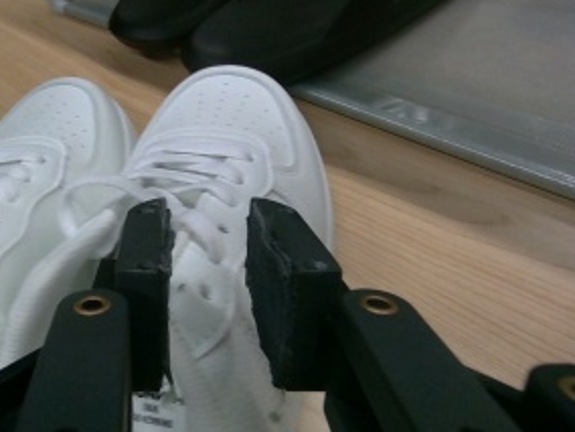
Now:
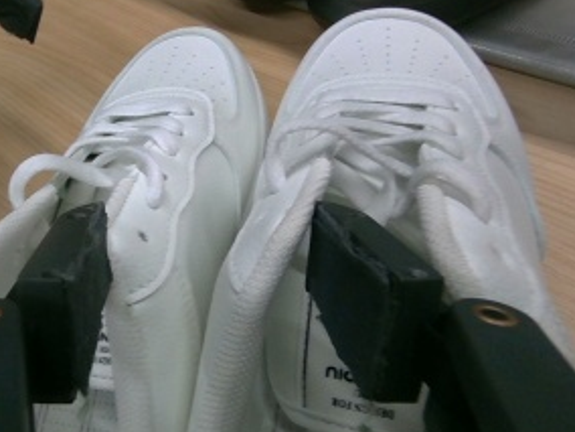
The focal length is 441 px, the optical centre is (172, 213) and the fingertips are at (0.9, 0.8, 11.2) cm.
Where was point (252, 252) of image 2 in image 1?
[22, 292]
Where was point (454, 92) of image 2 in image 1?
[257, 144]
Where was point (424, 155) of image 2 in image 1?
[199, 203]
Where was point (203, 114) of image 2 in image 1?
[55, 161]
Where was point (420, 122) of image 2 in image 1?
[214, 172]
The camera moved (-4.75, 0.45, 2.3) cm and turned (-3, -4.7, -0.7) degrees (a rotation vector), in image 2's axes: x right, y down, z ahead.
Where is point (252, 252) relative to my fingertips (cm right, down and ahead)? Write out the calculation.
Same point in image 1: (22, 292)
Lens distortion: small
Corrected for the turn = (22, 292) rotated by (3, 4.7, 0.7) degrees = (62, 265)
Parallax in x = 62 - 252 = -190 px
Pixels from centre = 62 - 172 = -110 px
Depth = (focal length * move right - pixels from centre * move ahead) / parallax = (441 * (-4.75) - (-110) * 2.3) / (-190) = (-2094.75 - (-253)) / (-190) = -1841.75 / (-190) = 9.7 cm
Right of the camera = (x - centre x) * depth / focal length = (252 - 172) * 9.7 / 441 = 1.8 cm
Down from the camera = (y - centre y) * depth / focal length = (252 - 213) * 9.7 / 441 = 0.9 cm
Offset = (right, down, depth) - fingertips = (1.8, 0.9, 9.7) - (0.9, 0.8, 11.2) = (0.9, 0.1, -1.5) cm
Between the fingers? yes
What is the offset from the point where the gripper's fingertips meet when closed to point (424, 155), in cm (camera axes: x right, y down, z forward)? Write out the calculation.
Same point in image 1: (199, 203)
Lens distortion: small
Corrected for the turn = (199, 203) rotated by (3, 4.7, 0.7) degrees = (236, 180)
Parallax in x = 236 - 424 = -188 px
Pixels from centre = 236 - 172 = 64 px
Depth = (focal length * move right - pixels from centre * move ahead) / parallax = (441 * (-4.75) - 64 * 2.3) / (-188) = (-2094.75 - 147.2) / (-188) = -2241.95 / (-188) = 11.9 cm
Right of the camera = (x - centre x) * depth / focal length = (424 - 172) * 11.9 / 441 = 6.8 cm
Down from the camera = (y - centre y) * depth / focal length = (155 - 213) * 11.9 / 441 = -1.6 cm
Offset = (right, down, depth) - fingertips = (6.8, -1.6, 11.9) - (0.9, 0.8, 11.2) = (5.9, -2.4, 0.7) cm
Between the fingers? no
